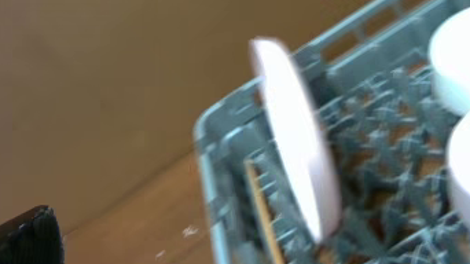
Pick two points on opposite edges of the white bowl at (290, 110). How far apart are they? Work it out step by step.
True span ≈ 16.2 cm
Edge pixels: (265, 38), (332, 233)
Span in the image = sqrt((332 - 265)^2 + (233 - 38)^2) = 206 px
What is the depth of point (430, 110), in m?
0.471
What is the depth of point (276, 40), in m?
0.612
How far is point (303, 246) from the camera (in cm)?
40.0
